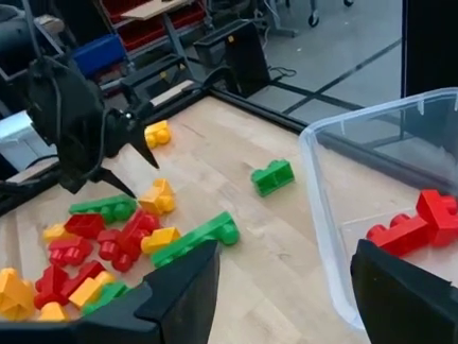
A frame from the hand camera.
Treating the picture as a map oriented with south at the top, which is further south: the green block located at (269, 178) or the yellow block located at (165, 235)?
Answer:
the green block
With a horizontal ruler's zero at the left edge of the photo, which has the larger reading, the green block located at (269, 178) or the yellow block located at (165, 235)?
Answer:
the green block
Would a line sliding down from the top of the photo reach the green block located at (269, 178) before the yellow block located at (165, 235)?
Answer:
yes
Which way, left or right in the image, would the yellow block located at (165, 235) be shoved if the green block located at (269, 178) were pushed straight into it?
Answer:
left
